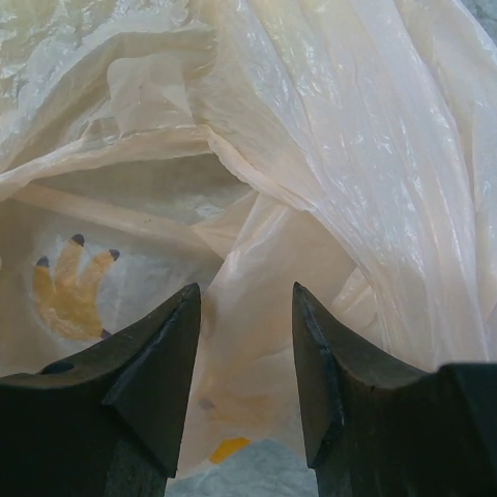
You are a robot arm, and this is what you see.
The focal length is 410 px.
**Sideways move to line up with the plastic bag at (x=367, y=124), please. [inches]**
Right by 1.7 inches.

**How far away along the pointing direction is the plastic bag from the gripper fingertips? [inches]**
Approximately 1.7 inches.

